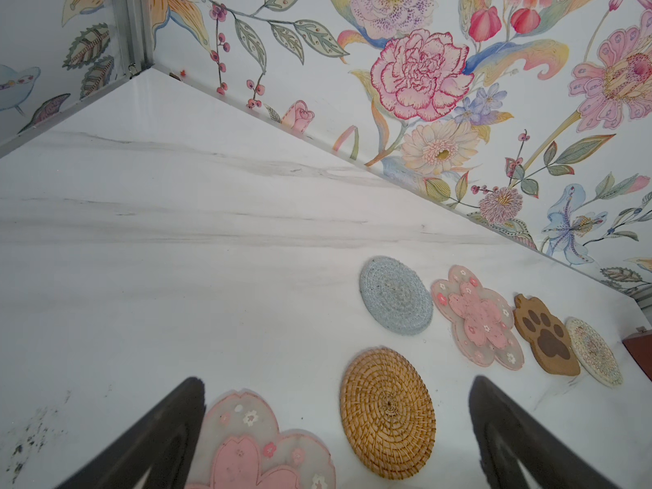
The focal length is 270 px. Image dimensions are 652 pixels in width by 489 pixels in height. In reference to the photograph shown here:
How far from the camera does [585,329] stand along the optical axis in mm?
473

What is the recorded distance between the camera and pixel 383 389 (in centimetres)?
28.8

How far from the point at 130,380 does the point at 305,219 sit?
9.56 inches

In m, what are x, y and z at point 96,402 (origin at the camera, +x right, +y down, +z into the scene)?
(-0.167, 0.108, 0.211)

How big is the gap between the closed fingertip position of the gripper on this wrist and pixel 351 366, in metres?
0.209

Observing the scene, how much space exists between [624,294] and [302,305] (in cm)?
87.8

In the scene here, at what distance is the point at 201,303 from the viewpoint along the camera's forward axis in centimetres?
27.5

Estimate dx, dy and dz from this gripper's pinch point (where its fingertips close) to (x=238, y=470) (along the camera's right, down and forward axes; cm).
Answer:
(-6.9, 11.2, 12.1)

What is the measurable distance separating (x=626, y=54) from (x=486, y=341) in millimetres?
435

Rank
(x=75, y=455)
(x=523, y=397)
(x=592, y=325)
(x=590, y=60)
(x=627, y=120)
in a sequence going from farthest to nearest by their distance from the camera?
(x=592, y=325), (x=627, y=120), (x=590, y=60), (x=523, y=397), (x=75, y=455)

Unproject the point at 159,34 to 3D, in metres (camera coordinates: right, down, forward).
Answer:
(-0.273, -0.325, 0.456)

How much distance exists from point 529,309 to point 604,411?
154mm

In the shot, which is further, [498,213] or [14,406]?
[498,213]

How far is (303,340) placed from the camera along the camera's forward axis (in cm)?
29.0

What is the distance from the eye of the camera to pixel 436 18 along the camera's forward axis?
384mm

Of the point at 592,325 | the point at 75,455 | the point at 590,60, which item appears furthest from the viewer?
the point at 592,325

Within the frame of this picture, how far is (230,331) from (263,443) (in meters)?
0.093

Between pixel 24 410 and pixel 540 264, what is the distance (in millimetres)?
743

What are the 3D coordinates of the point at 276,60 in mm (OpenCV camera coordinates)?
(-82, -288, 455)

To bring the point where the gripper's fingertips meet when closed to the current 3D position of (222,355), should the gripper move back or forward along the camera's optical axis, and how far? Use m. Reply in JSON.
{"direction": "forward", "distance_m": 0.161}

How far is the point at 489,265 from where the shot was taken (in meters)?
0.485

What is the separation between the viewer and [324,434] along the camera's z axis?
0.822 ft

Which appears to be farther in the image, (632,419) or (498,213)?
(498,213)

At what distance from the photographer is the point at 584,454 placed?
33.3cm

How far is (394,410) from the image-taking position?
0.280 metres

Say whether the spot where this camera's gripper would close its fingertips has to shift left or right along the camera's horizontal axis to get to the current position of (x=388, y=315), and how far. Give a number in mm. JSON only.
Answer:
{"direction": "right", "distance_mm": 75}

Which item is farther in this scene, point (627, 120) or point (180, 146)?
point (627, 120)
